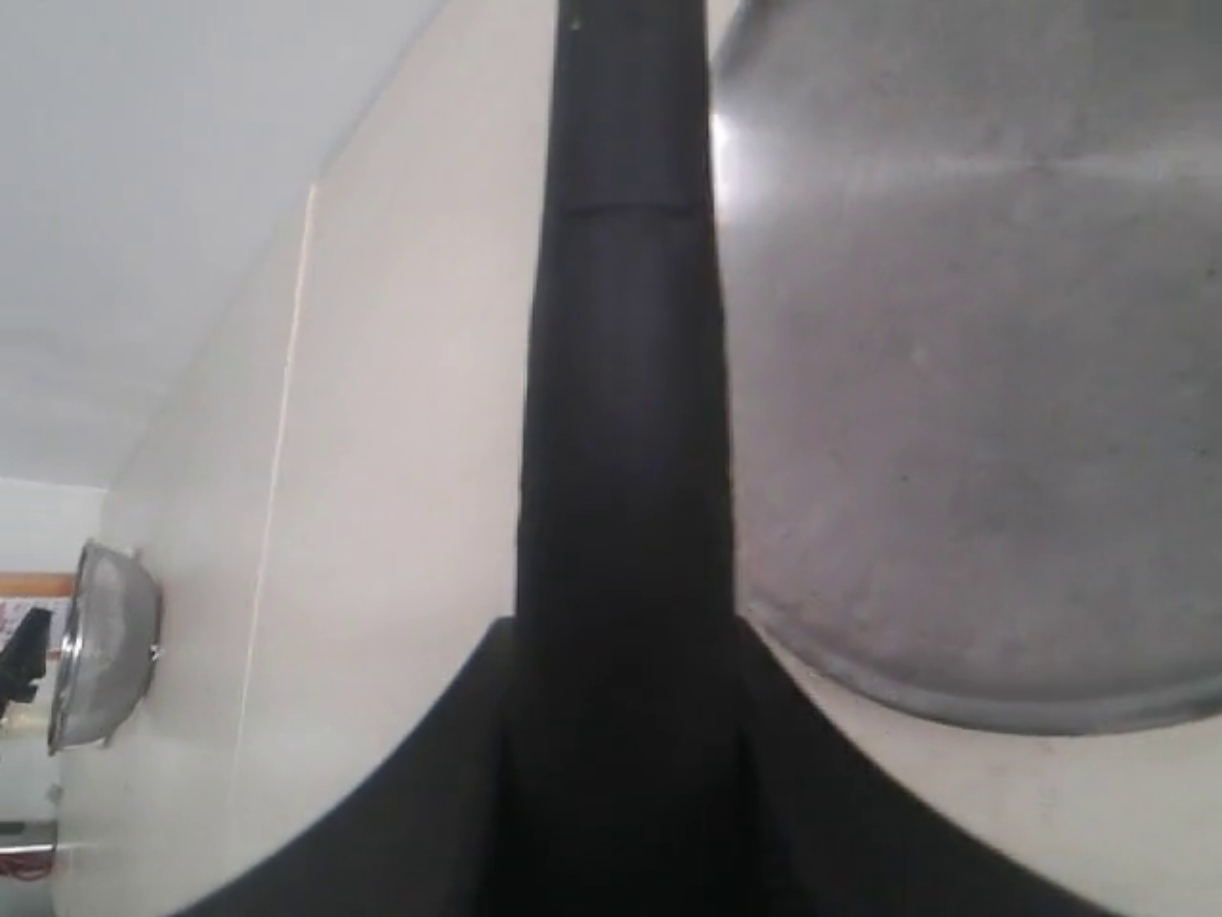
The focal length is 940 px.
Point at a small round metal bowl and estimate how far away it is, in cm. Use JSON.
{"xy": [111, 631], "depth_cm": 92.7}
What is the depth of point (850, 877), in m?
0.065
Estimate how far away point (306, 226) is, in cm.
71.7
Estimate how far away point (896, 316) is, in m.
0.195
